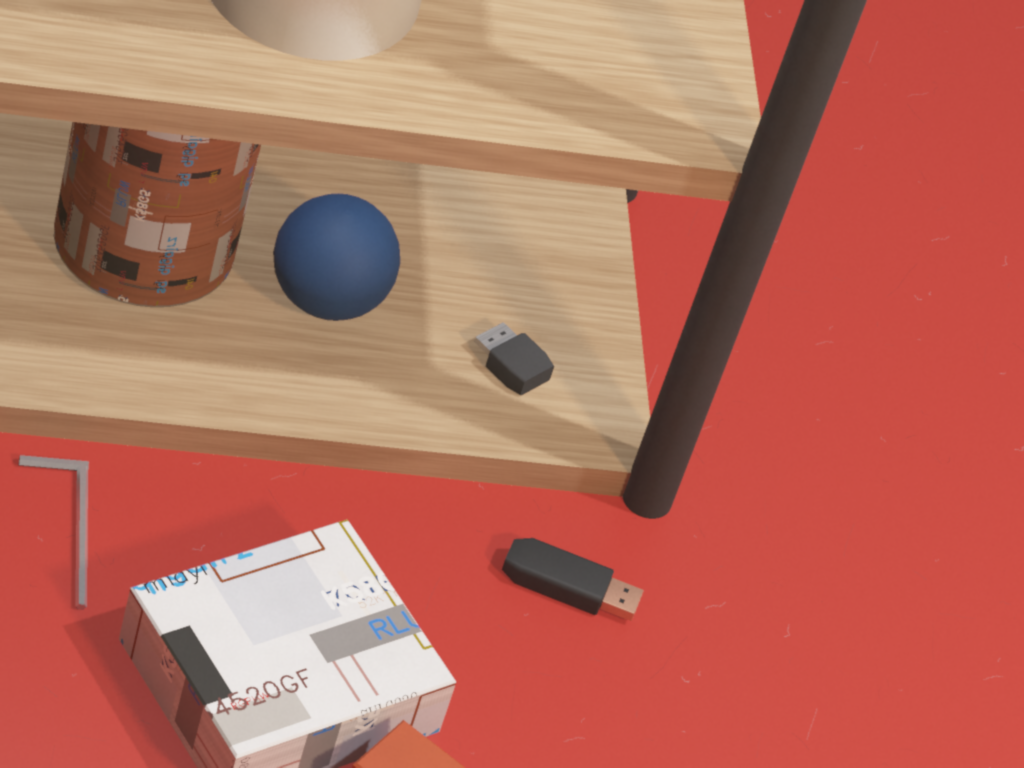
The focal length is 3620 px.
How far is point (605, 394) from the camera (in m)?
1.312
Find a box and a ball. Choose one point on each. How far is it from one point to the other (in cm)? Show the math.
Box: pixel (285, 655), depth: about 117.9 cm
Ball: pixel (336, 257), depth: about 127.4 cm
Offset in the image plane: about 13.3 cm
Depth offset = 127.4 - 117.9 = 9.5 cm
Total distance = sqrt(offset in the image plane^2 + depth offset^2) = sqrt(13.3^2 + 9.5^2) = 16.3 cm
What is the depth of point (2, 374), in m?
1.255
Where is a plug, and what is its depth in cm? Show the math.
Position in the image: (515, 359)
Edge pixels: (487, 331), (540, 384)
Size in pixels = sqrt((540 - 487)^2 + (384 - 331)^2) = 75 px
Real size: about 2.9 cm
Depth = focal length * real size / size in pixels = 3620 * 2.9 / 75 = 140.0 cm
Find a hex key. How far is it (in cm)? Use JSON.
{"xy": [80, 515], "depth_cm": 123.3}
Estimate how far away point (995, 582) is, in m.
1.310
